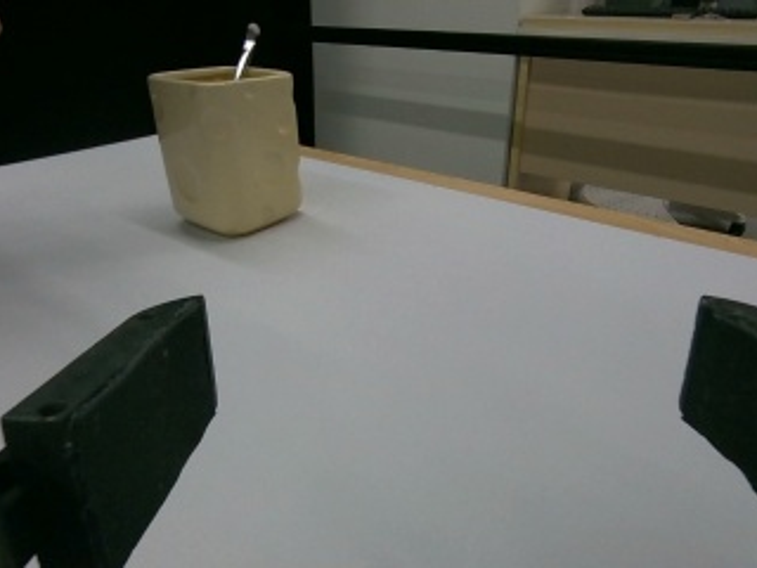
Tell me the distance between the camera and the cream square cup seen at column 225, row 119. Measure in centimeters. 33.7
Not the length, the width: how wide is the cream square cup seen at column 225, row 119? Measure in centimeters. 9.6
